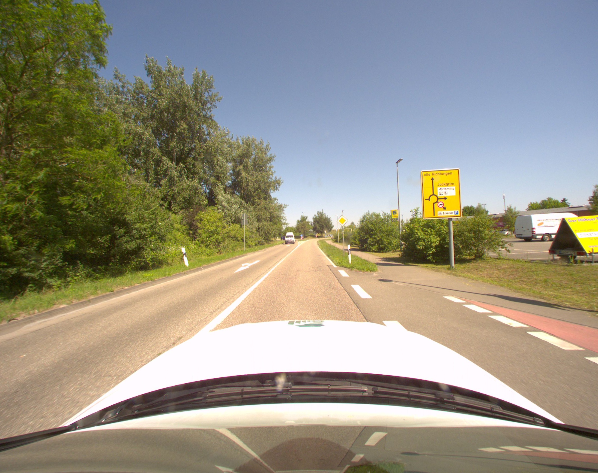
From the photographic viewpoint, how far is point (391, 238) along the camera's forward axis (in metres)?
21.1

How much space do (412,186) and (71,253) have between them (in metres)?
14.3

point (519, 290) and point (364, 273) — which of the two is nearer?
point (519, 290)

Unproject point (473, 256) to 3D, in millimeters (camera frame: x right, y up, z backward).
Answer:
(9362, -1128, -12299)

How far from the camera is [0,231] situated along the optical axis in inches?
250

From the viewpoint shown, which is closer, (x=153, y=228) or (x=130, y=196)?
(x=130, y=196)

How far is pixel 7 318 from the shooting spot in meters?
4.07

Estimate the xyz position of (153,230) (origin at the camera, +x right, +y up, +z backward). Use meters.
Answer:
(-7.46, 0.21, -11.15)

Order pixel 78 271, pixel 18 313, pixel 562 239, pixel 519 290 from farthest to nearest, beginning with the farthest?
pixel 562 239 → pixel 78 271 → pixel 519 290 → pixel 18 313

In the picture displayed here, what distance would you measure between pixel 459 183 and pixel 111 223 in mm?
16001

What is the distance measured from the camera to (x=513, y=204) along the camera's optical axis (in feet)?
108

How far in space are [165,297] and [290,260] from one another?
8276mm

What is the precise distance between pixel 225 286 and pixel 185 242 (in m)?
18.6

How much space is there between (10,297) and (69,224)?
117 inches

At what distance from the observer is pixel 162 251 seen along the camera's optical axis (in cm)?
1137

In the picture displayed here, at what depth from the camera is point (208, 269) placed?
35.6ft

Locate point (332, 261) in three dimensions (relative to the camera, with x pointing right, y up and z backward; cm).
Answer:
(170, -150, -1300)

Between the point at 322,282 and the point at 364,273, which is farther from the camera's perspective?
the point at 364,273

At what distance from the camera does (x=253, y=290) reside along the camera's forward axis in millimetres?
6426

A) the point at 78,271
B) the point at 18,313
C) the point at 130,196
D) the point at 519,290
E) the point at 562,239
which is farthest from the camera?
the point at 562,239

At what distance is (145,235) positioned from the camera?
413 inches

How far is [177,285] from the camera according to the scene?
7.37m

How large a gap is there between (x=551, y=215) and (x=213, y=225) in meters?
31.4
